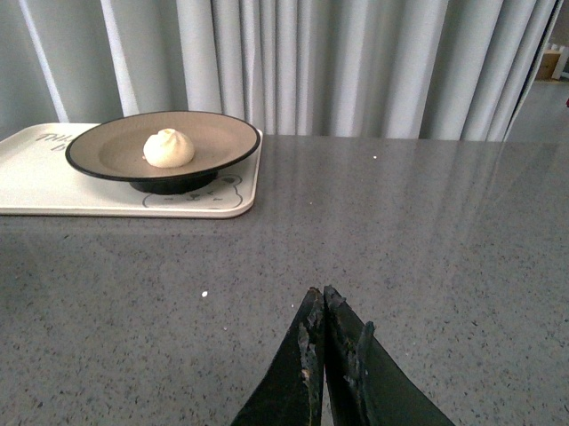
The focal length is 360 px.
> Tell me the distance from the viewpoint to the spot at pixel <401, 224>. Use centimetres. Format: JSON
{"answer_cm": 38.7}
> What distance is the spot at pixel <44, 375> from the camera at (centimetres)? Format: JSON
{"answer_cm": 22.4}
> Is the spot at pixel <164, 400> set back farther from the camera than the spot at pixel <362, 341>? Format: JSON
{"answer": true}
